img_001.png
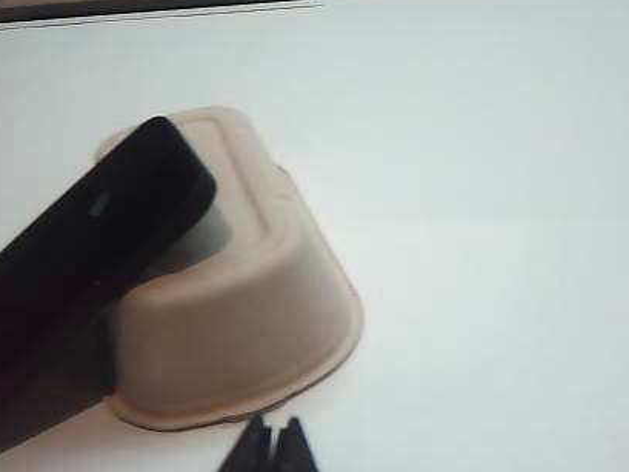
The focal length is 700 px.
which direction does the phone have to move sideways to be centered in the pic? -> Right
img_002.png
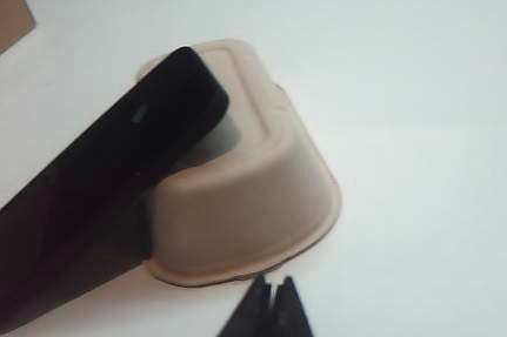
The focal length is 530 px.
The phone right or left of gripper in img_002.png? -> Left
